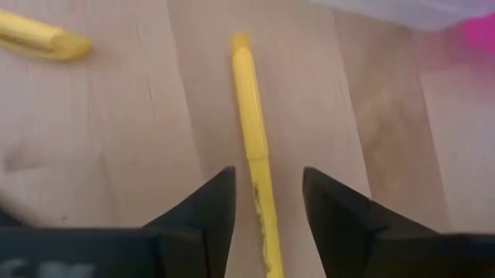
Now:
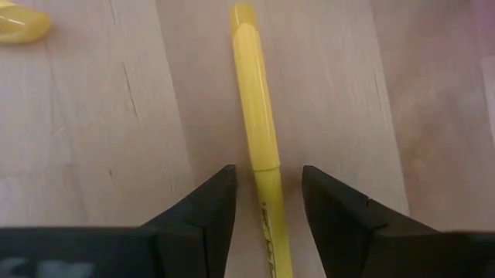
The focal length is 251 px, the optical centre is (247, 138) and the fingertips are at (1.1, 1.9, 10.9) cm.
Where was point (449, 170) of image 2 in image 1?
[400, 160]
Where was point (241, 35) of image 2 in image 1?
[239, 56]
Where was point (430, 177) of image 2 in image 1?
[386, 166]
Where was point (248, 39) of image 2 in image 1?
[244, 60]
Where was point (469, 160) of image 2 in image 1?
[415, 152]
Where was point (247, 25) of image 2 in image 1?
[243, 49]
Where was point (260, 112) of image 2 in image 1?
[253, 114]
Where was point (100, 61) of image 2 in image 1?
[128, 75]
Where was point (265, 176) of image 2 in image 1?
[257, 164]
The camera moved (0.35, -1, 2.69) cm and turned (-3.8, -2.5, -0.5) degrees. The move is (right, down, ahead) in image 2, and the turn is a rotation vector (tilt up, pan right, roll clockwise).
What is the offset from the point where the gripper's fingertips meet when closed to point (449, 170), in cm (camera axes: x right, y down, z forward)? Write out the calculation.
Same point in image 1: (400, 160)
Lens distortion: small
Corrected for the turn = (400, 160) rotated by (3.8, 2.5, 0.5) degrees = (415, 145)
Parallax in x = 415 - 449 = -34 px
Pixels from centre = 415 - 247 = 168 px
Depth = (focal length * move right - pixels from centre * move ahead) / parallax = (251 * 0.35 - 168 * 2.69) / (-34) = (87.85 - 451.92) / (-34) = -364.07 / (-34) = 10.7 cm
Right of the camera ~ 8.8 cm
Down from the camera ~ 1.4 cm
From the fingertips = (right, down, depth) - fingertips = (8.8, 1.4, 10.7) - (1.1, 1.9, 10.9) = (7.7, -0.5, -0.2) cm
If I closed now, would that point be between the fingertips? no
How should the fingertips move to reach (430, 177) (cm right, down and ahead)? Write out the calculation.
Same point in image 1: (386, 166)
Lens distortion: small
Corrected for the turn = (386, 166) rotated by (3.8, 2.5, 0.5) degrees = (400, 151)
Parallax in x = 400 - 430 = -30 px
Pixels from centre = 400 - 247 = 153 px
Depth = (focal length * move right - pixels from centre * move ahead) / parallax = (251 * 0.35 - 153 * 2.69) / (-30) = (87.85 - 411.57) / (-30) = -323.72 / (-30) = 10.8 cm
Right of the camera ~ 8.0 cm
Down from the camera ~ 1.8 cm
From the fingertips = (right, down, depth) - fingertips = (8.0, 1.8, 10.8) - (1.1, 1.9, 10.9) = (6.9, -0.1, -0.1) cm
If I closed now, would that point be between the fingertips? no
